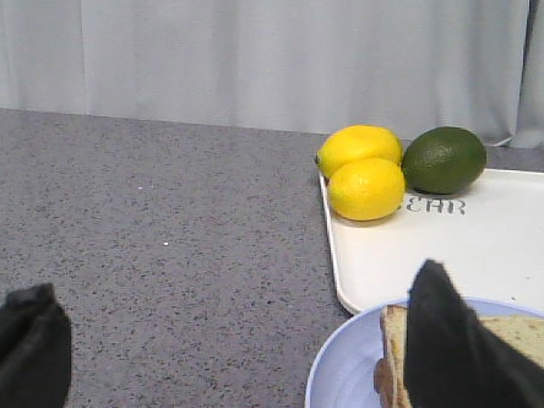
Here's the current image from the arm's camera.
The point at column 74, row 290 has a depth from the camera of 43.9 cm.
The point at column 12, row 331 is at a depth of 8.5 cm.
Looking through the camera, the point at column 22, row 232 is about 50.2 cm away.
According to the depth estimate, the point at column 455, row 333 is 9.5 cm from the camera.
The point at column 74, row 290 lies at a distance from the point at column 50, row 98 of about 37.3 cm.
